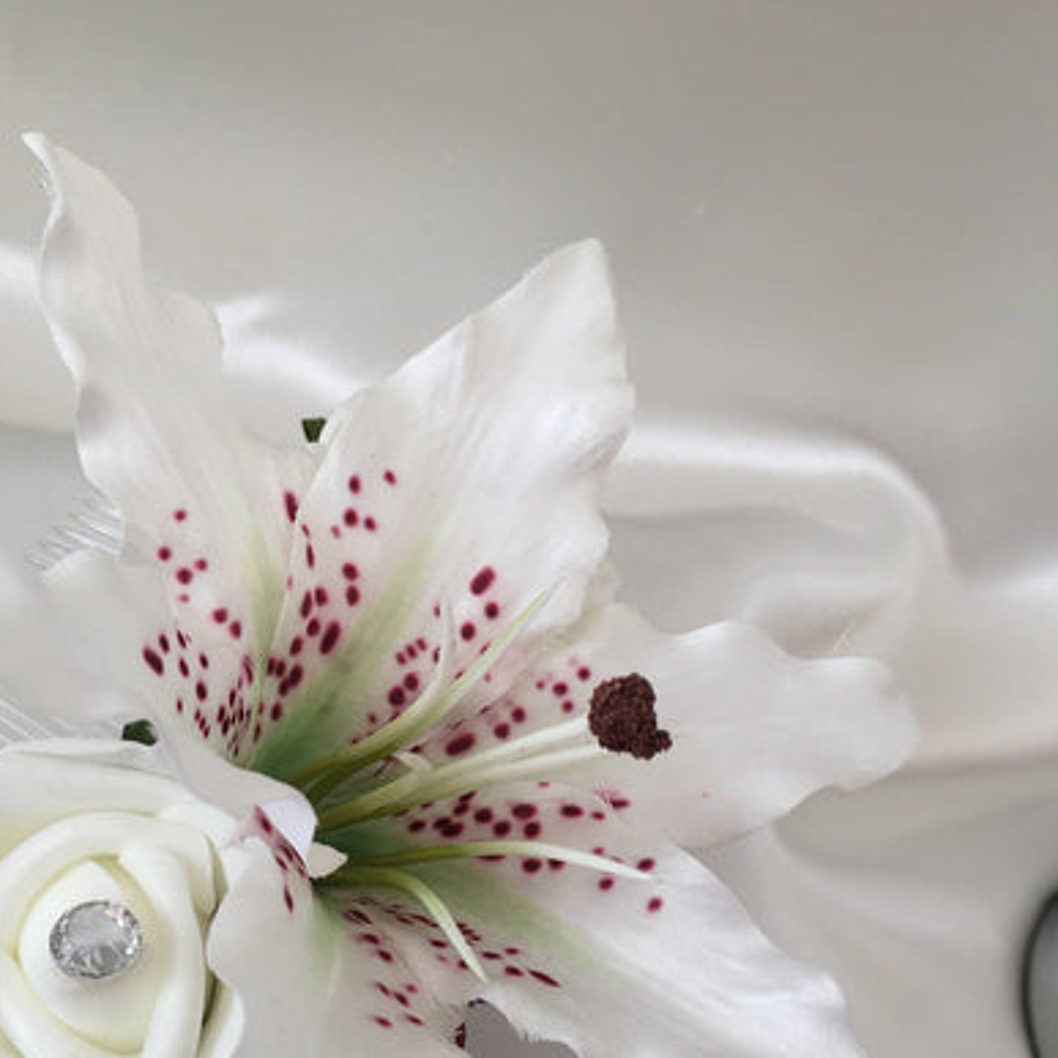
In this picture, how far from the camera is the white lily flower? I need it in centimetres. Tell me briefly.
Looks like 31.7 cm.
